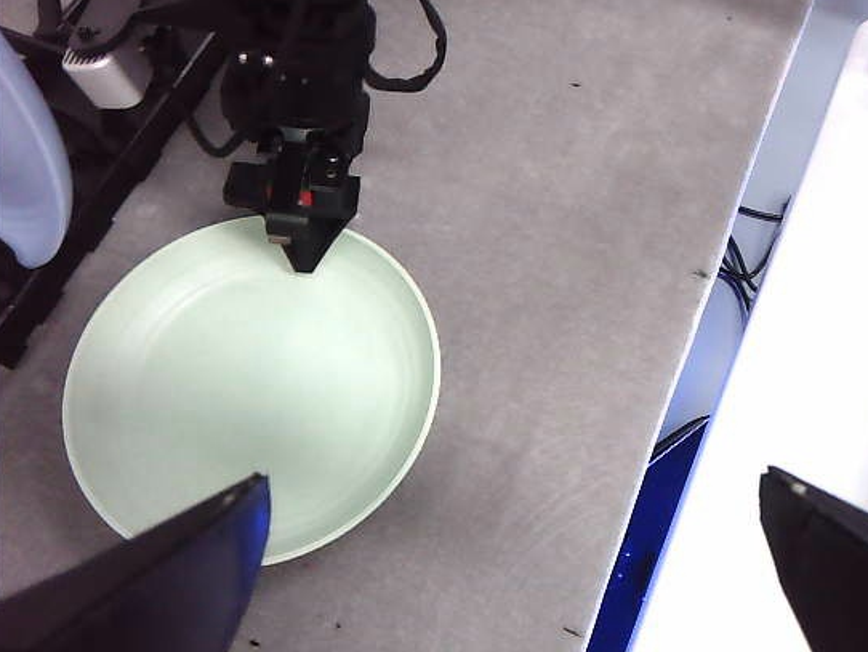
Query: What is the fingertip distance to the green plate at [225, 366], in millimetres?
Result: Roughly 331 mm.
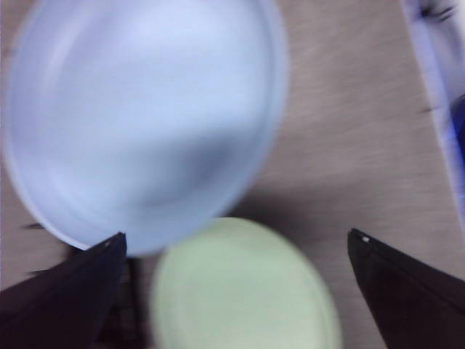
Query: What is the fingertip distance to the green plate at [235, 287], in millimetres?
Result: Roughly 235 mm.
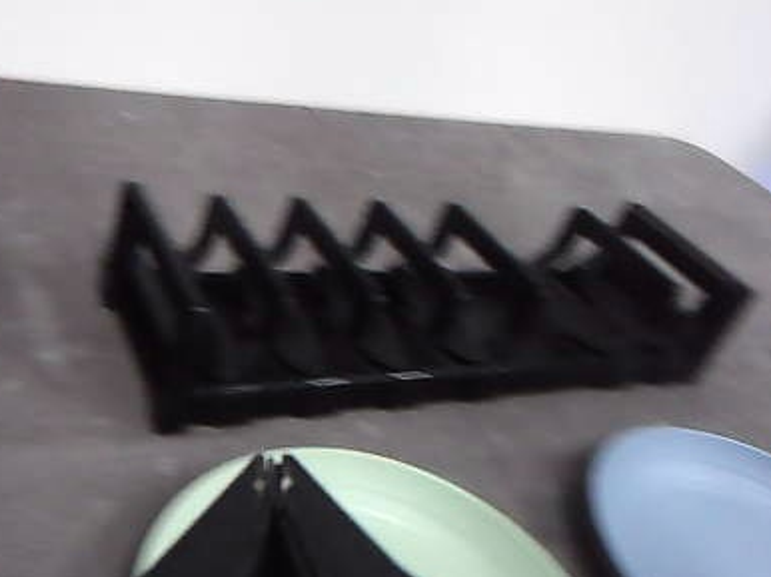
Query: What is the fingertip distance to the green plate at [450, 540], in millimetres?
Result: Roughly 315 mm.
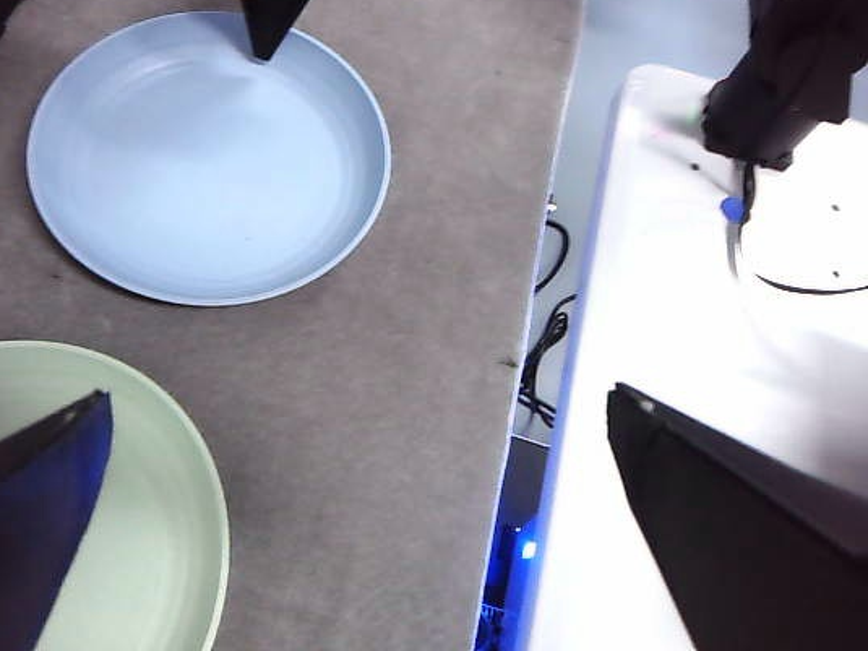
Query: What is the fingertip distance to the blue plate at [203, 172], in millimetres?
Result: Roughly 324 mm.
